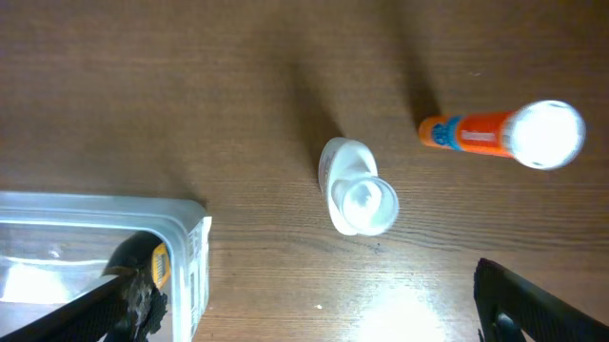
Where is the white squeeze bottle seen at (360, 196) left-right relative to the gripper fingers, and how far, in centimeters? That's 3 cm to the right.
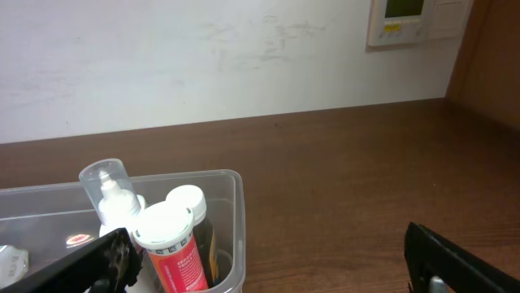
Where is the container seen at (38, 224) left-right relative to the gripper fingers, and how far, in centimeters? That's 23 cm to the left.
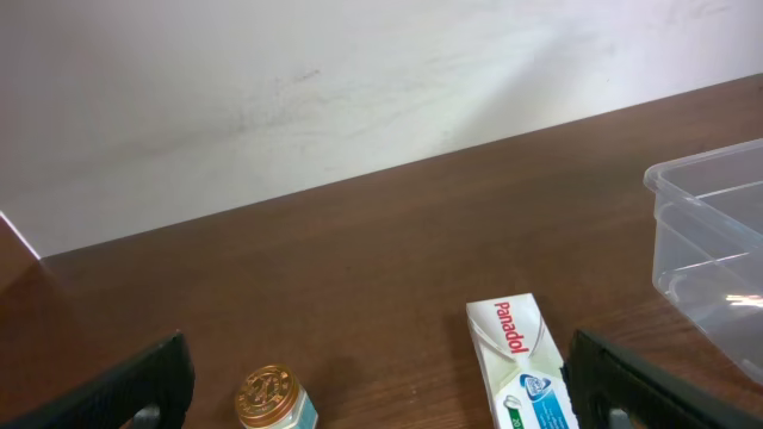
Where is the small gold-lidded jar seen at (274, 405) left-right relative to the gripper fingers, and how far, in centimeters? That's 6 cm to the left.
